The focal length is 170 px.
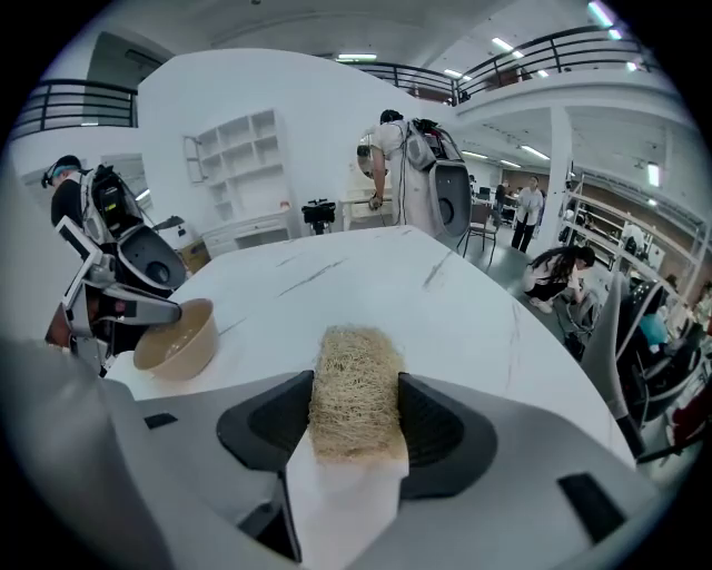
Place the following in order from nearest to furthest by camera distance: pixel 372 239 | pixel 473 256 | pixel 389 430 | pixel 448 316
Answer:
pixel 389 430
pixel 448 316
pixel 372 239
pixel 473 256

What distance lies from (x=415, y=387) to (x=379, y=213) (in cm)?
179.1

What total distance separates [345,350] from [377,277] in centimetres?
18.3

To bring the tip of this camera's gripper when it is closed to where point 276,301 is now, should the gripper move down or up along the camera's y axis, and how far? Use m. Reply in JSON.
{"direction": "up", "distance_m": 0.031}

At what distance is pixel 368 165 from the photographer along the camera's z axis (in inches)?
70.25

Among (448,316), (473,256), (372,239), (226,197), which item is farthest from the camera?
(473,256)

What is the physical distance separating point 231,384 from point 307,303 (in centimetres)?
13.8

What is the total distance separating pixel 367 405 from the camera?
81 millimetres

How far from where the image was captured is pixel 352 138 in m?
1.597

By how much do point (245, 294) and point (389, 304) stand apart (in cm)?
25.0

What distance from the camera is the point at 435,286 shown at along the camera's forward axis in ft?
0.794

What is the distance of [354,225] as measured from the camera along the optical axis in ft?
6.022

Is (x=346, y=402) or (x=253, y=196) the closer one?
(x=346, y=402)

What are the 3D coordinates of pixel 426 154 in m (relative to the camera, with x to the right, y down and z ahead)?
(0.394, -0.748, 0.762)

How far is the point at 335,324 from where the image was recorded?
195 mm

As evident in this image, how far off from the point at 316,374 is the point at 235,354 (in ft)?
0.441

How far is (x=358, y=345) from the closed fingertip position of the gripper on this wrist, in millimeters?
17

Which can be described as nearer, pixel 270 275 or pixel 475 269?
pixel 475 269

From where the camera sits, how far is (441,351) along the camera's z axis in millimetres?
151

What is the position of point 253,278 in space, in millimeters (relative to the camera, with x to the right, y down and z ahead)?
(-216, -17, 318)

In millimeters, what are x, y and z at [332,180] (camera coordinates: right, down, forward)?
(-293, -1266, 1803)

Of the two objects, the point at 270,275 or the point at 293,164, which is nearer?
the point at 270,275

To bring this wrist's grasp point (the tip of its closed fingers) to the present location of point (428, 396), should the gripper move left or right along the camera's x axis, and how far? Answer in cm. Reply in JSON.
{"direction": "right", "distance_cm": 3.9}

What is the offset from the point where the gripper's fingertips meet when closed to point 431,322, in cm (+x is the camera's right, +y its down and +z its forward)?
(9.4, -1.2, 7.8)

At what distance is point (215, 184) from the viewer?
4.560ft

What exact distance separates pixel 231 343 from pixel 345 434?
18.4 cm

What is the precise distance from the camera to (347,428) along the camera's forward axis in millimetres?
71
